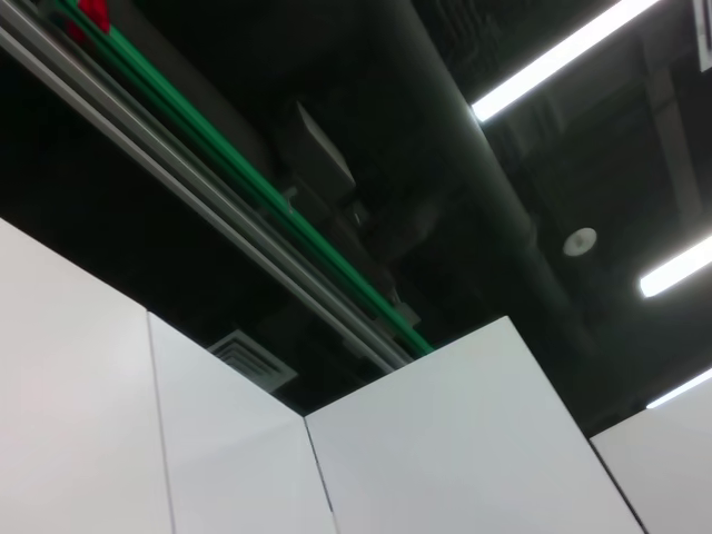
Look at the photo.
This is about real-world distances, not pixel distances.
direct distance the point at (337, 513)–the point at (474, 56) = 179 cm
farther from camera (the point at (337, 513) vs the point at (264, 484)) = The point at (337, 513)
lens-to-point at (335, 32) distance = 211 cm
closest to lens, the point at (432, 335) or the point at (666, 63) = The point at (666, 63)
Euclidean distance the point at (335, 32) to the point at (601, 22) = 91 cm
